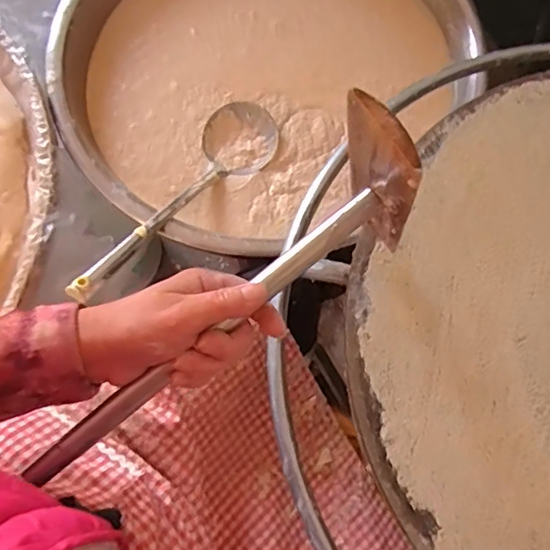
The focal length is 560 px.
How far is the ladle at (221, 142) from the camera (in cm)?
73.9
